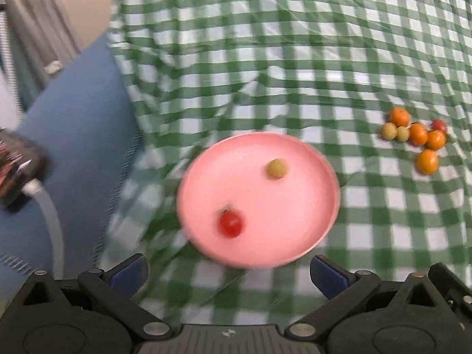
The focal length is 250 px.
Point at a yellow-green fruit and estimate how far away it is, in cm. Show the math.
Pixel: (277, 169)
Endpoints: (267, 173), (286, 164)
Apparent size = √((286 - 267)² + (173 - 164)²) = 21 px
Physical size ≈ 2.9 cm
Depth = focal length × physical size / apparent size = 250 × 2.9 / 21 = 34.5 cm
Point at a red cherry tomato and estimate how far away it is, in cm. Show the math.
Pixel: (230, 219)
Endpoints: (231, 208), (231, 237)
Apparent size = 237 - 208 = 29 px
Physical size ≈ 3.4 cm
Depth = focal length × physical size / apparent size = 250 × 3.4 / 29 = 29.3 cm
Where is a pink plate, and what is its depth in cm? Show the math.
Pixel: (290, 213)
Endpoints: (177, 198), (339, 201)
Apparent size = √((339 - 177)² + (201 - 198)²) = 162 px
Physical size ≈ 20.1 cm
Depth = focal length × physical size / apparent size = 250 × 20.1 / 162 = 31.0 cm
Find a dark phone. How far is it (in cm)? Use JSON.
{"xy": [22, 155], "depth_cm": 20.1}
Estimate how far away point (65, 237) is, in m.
0.22
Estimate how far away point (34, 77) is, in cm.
53.5
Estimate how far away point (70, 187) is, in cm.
23.6
